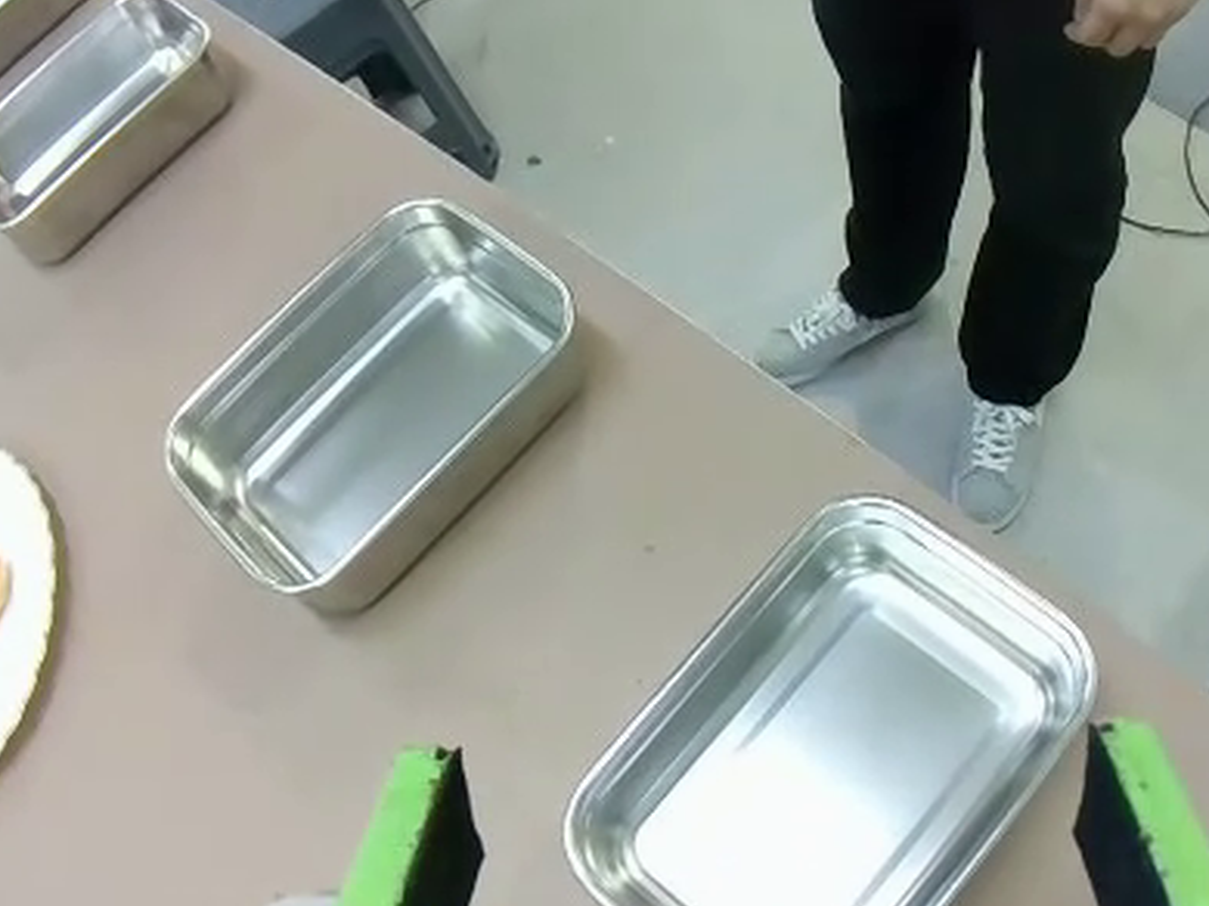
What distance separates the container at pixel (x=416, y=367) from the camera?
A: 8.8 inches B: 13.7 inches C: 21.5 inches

C

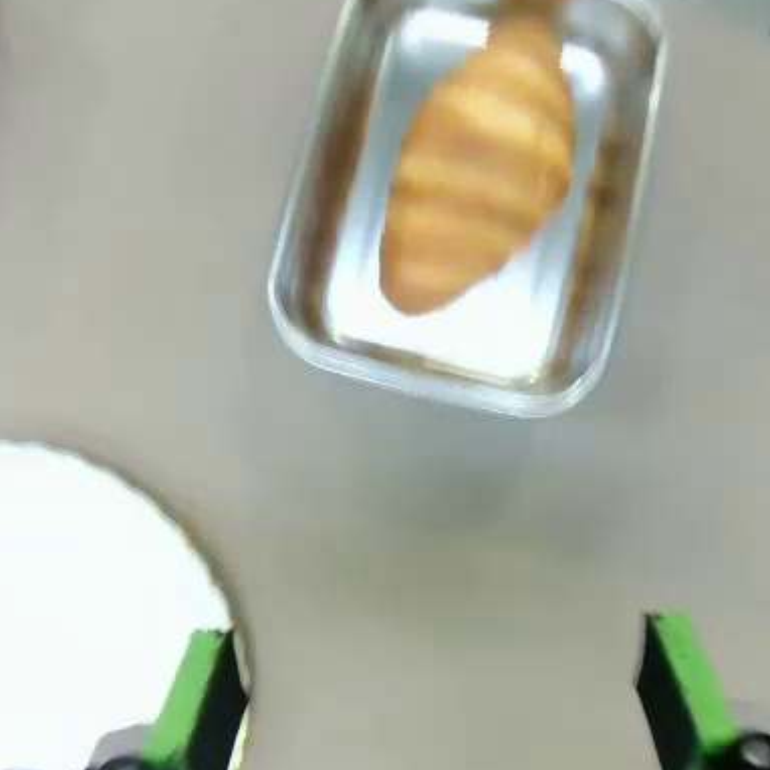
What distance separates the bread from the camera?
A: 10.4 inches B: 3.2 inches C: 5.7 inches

A

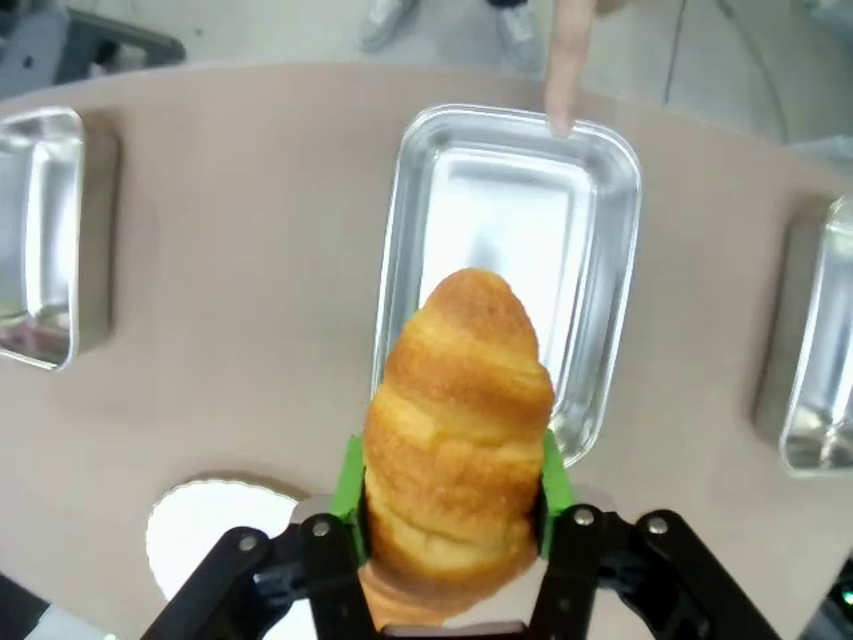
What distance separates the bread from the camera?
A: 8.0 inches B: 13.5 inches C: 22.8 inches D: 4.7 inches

D

